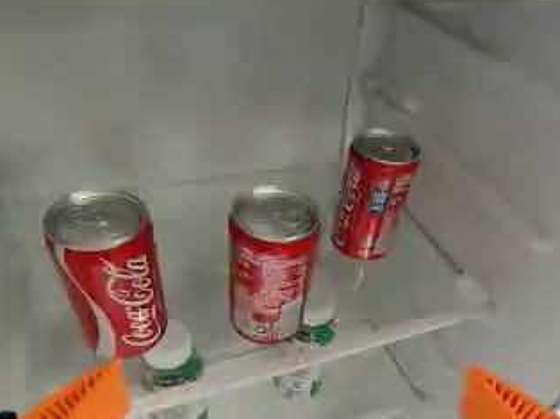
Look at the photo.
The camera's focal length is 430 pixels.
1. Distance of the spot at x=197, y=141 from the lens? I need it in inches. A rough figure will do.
Approximately 18in.
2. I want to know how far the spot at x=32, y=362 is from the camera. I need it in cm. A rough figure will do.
Approximately 39cm.
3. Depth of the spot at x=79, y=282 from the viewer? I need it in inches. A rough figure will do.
Approximately 9in.
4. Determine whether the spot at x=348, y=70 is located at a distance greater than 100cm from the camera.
No.
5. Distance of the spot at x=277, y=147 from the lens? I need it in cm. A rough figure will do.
Approximately 50cm.
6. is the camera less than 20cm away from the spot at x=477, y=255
No.
